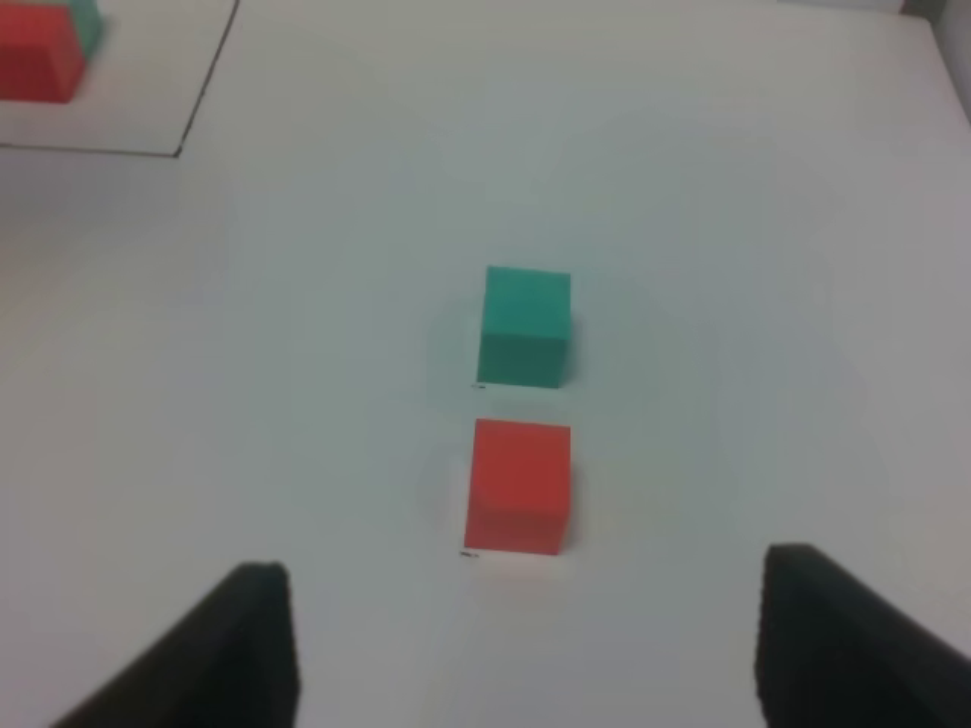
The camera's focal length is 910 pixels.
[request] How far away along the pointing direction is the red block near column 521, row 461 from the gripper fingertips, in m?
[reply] Close to 0.230 m.
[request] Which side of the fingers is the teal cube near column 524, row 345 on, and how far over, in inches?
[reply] Roughly 0.6 in to the right for the teal cube near column 524, row 345.
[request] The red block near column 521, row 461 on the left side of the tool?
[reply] no
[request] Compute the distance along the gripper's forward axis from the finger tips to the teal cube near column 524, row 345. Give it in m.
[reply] 0.291 m forward.
